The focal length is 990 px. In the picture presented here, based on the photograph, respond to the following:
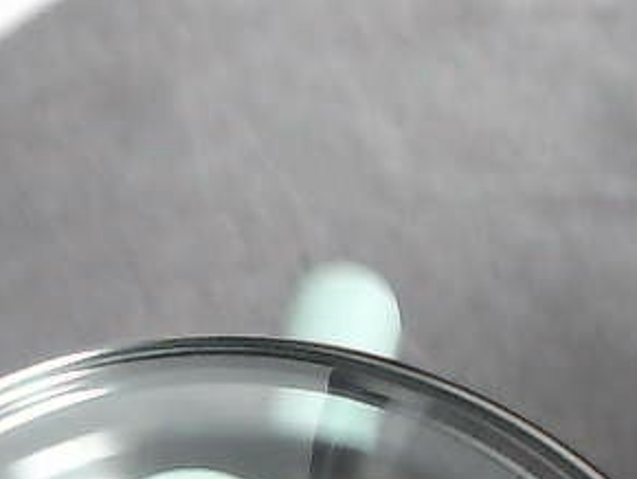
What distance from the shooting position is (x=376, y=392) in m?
0.177

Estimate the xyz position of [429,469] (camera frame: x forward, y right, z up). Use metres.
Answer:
(0.169, 0.019, -0.039)

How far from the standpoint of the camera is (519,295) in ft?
1.563

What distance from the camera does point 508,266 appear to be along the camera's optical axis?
493 mm

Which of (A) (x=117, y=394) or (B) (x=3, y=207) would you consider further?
(B) (x=3, y=207)

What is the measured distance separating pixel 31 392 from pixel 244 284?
300 millimetres

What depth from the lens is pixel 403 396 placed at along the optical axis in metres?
0.176

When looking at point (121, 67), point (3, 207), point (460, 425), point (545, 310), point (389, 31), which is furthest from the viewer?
point (389, 31)

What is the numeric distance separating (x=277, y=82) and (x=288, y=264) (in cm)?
17.9

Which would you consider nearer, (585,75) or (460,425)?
(460,425)

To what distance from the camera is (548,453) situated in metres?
0.167

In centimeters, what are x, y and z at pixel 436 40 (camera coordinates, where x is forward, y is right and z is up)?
(67.6, 7.5, 12.8)

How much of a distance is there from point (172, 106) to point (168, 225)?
0.117m

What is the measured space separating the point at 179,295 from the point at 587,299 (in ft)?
0.614

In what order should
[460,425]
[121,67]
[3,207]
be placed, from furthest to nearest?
1. [121,67]
2. [3,207]
3. [460,425]

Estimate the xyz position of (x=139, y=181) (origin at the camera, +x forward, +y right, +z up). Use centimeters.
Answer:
(53.7, -9.7, 3.2)

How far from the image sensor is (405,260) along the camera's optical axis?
1.621 ft

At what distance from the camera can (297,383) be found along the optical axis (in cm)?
17.9

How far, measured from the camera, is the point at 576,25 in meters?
0.694

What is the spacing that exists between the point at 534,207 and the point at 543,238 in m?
0.026

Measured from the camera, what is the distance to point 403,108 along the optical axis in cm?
60.6

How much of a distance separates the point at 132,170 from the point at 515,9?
30.7cm

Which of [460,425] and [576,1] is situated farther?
[576,1]
